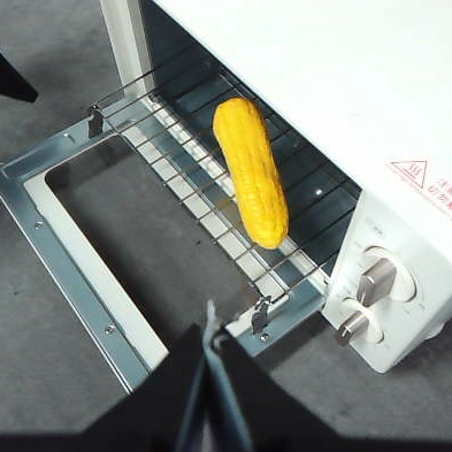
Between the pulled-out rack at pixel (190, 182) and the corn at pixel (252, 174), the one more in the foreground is the corn.
